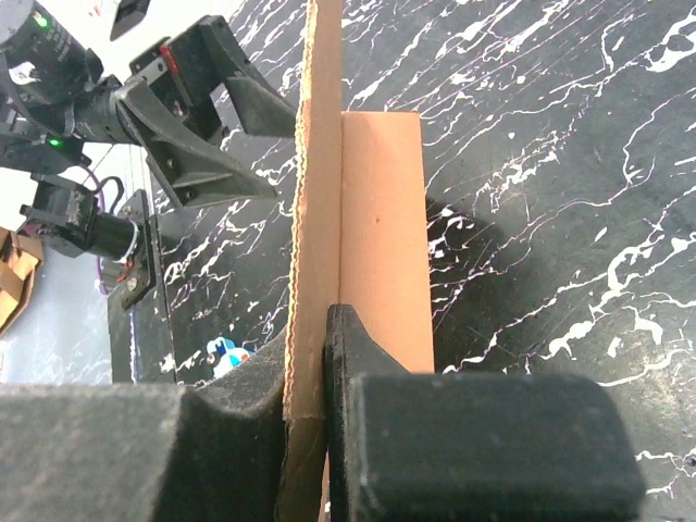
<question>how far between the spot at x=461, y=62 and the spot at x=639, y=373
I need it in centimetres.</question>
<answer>27.9cm</answer>
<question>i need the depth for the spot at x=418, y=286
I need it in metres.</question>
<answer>0.189m</answer>
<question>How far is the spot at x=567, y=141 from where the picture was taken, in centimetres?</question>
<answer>29.2cm</answer>
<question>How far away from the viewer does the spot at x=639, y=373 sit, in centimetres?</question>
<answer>22.9cm</answer>
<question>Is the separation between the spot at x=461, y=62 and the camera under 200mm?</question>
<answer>no</answer>
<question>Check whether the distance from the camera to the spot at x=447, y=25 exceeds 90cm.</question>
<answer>no</answer>
